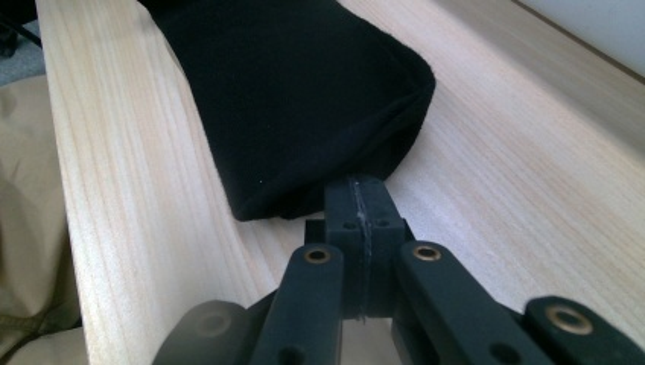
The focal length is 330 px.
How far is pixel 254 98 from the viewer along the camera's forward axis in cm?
13.3

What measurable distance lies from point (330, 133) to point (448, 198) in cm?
4.6

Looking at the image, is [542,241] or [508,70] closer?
[542,241]

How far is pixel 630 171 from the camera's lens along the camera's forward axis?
0.360ft

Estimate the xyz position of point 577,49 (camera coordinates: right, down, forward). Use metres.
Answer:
(0.106, -0.055, 0.136)

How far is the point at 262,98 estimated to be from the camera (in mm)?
132

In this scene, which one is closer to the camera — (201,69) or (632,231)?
(632,231)

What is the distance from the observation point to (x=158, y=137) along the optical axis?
144 mm

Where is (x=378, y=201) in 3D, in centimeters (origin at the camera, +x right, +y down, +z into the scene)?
(1.3, 0.5, 7.8)

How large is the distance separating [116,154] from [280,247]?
88 millimetres

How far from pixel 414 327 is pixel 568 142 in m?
0.100

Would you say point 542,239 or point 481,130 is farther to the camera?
point 481,130

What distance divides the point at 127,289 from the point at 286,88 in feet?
0.306

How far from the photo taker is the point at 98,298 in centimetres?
11.2

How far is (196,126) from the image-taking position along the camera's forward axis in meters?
0.143

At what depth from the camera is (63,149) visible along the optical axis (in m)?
0.149

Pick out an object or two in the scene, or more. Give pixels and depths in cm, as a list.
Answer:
- black sock (297, 98): 12.8 cm

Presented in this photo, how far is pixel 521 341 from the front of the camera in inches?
1.75
